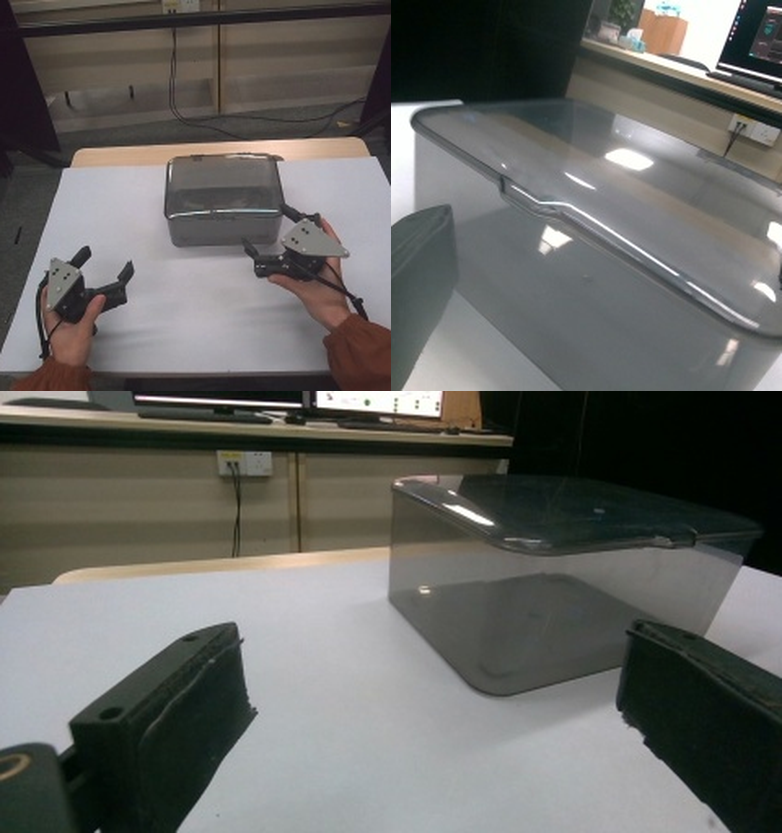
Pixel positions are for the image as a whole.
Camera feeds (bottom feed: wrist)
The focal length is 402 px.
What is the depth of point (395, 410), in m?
1.754
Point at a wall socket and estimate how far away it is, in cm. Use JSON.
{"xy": [246, 463], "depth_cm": 130.4}
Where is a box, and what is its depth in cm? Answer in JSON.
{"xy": [554, 585], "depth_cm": 21.6}
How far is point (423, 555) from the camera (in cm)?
28.7
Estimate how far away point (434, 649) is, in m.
0.292
